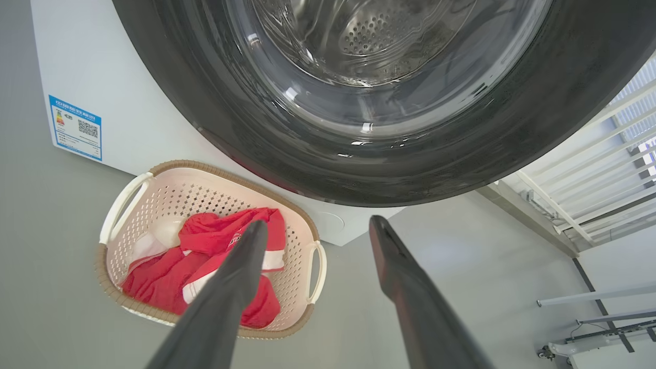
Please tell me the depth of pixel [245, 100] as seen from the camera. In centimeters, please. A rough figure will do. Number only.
28
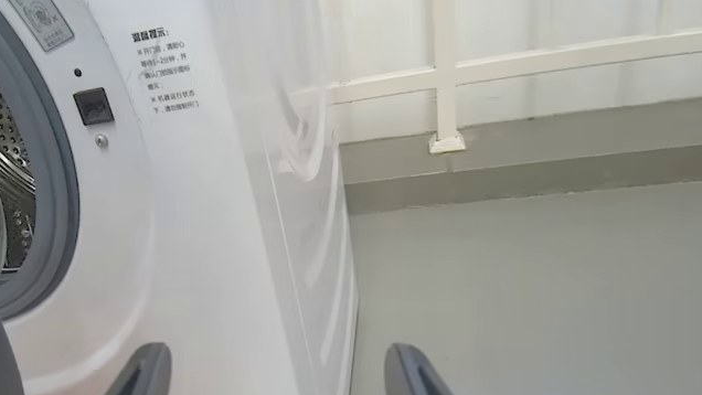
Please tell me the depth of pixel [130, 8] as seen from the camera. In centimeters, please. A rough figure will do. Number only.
29
